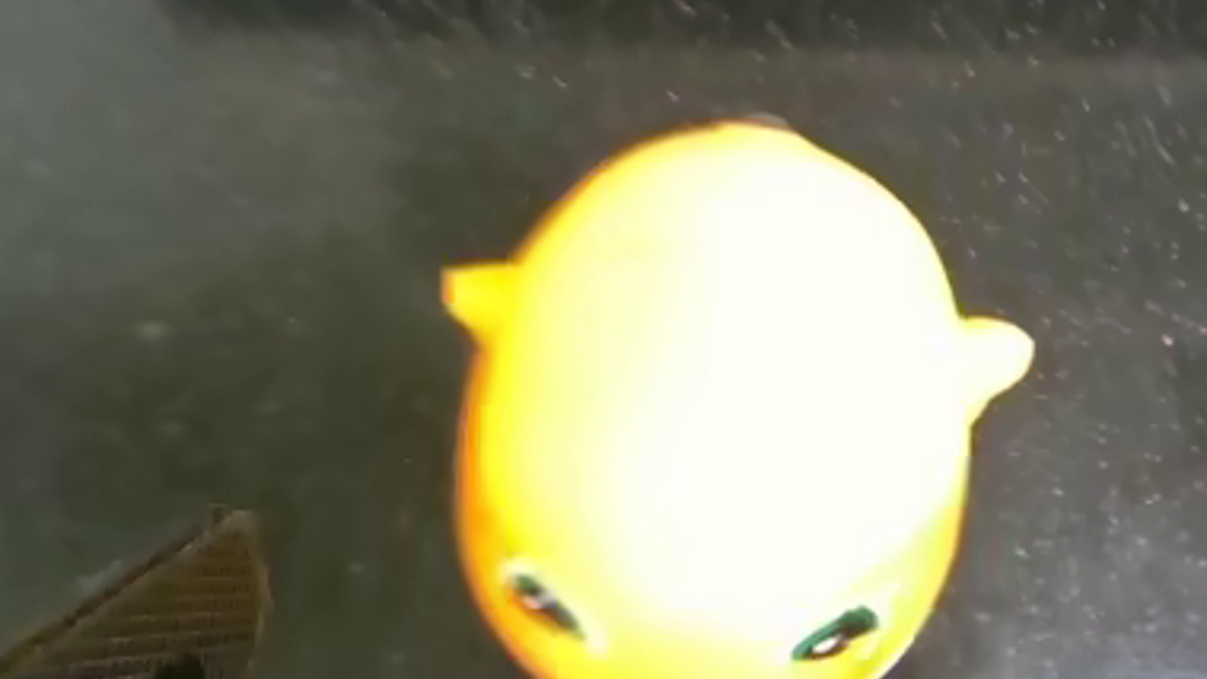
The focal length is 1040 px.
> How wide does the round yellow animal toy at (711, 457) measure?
65 millimetres
